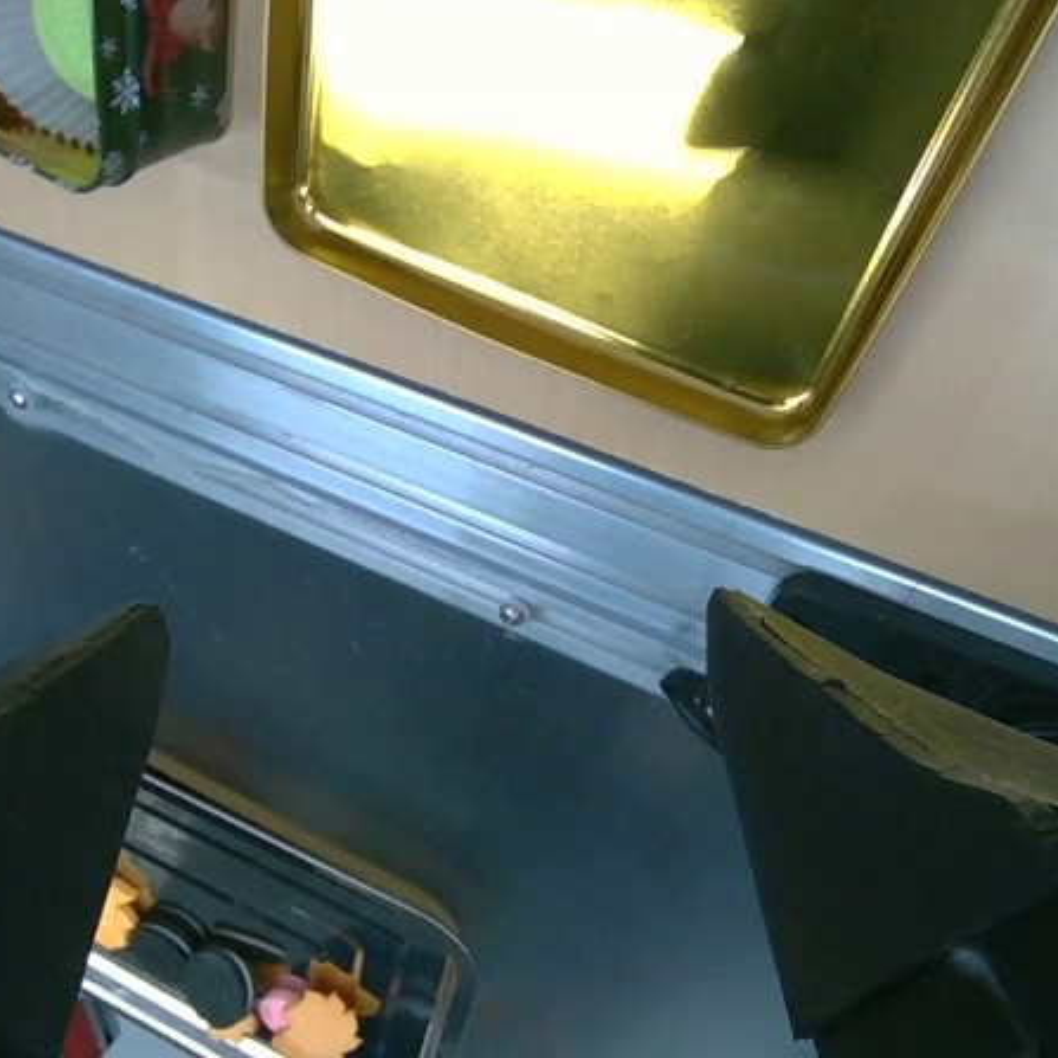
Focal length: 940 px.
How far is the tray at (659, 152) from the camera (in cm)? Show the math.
Real size: about 18.8 cm
Edges: (266, 183), (957, 183)
Size in pixels = 957 - 266 = 691 px
Depth = focal length * real size / size in pixels = 940 * 18.8 / 691 = 25.6 cm
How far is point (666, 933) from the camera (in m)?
0.424
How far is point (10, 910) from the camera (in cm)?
9.8
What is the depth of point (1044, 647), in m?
0.268
